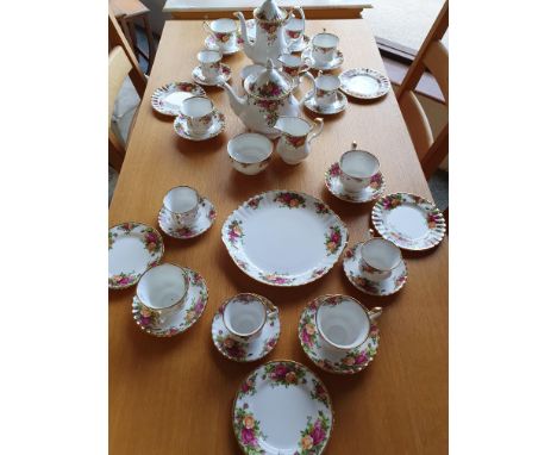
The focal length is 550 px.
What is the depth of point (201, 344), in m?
0.97
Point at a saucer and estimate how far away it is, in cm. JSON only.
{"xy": [331, 355], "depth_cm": 95.5}
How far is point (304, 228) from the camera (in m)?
1.14
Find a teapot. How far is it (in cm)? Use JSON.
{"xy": [264, 99], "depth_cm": 123.0}
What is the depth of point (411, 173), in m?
1.24
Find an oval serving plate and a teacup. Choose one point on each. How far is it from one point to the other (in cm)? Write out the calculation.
Oval serving plate: at (285, 237), depth: about 112.6 cm
Teacup: at (344, 322), depth: about 99.0 cm
Difference in the image plane: about 18.3 cm
Depth difference = 112.6 - 99.0 = 13.6 cm
Straight-line distance = sqrt(difference in the image plane^2 + depth difference^2) = sqrt(18.3^2 + 13.6^2) = 22.8 cm
